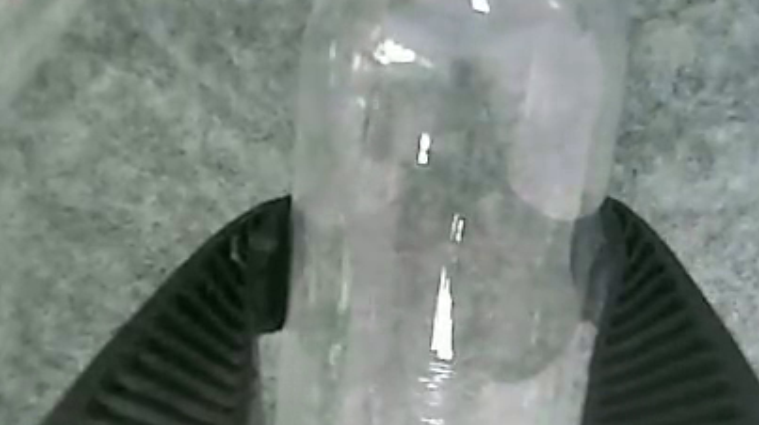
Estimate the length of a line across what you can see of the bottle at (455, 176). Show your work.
Real span: about 4.6 cm
Edge pixels: (297, 165), (605, 188)
Apparent span = sqrt((605 - 297)^2 + (188 - 165)^2) = 309 px
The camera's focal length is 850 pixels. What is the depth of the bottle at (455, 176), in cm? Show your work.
Depth = focal length * real span / apparent span = 850 * 4.6 / 309 = 12.7 cm
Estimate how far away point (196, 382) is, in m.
0.093
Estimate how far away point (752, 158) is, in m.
0.138
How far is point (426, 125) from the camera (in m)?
0.118
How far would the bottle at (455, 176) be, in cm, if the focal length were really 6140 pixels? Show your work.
Depth = focal length * real span / apparent span = 6140 * 4.6 / 309 = 91.4 cm
